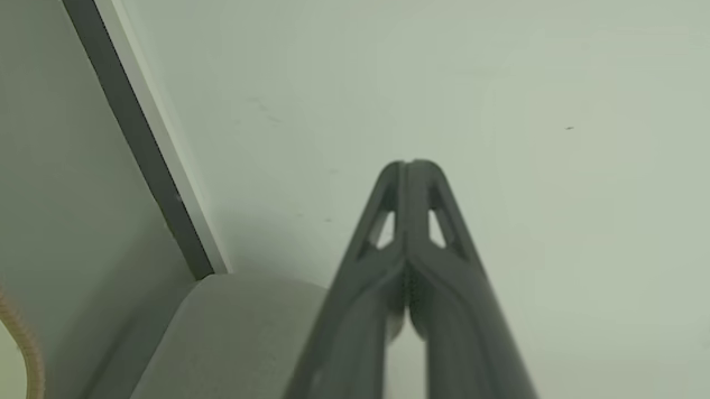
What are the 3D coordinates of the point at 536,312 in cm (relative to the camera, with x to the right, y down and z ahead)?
(27.7, 17.0, 80.6)

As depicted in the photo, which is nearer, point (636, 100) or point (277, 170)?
point (636, 100)

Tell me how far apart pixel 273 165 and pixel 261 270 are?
0.195 meters

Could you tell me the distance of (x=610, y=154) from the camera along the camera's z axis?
63.5 centimetres

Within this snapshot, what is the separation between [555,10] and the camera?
561mm

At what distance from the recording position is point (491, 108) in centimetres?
64.0

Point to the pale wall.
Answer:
(694, 14)

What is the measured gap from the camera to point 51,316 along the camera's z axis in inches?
26.13

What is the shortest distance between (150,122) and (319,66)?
239mm

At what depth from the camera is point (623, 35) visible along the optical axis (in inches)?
22.26

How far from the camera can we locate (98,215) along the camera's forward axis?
0.731 metres

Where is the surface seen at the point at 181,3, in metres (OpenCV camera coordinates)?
(-0.195, -0.223, 0.614)

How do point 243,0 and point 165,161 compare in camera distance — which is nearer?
point 243,0

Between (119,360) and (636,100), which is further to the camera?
(119,360)

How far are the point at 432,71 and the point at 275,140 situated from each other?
223mm

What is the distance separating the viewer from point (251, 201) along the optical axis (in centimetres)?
77.1

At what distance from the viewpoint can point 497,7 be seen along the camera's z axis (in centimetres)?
56.9

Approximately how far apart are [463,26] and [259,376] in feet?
1.525
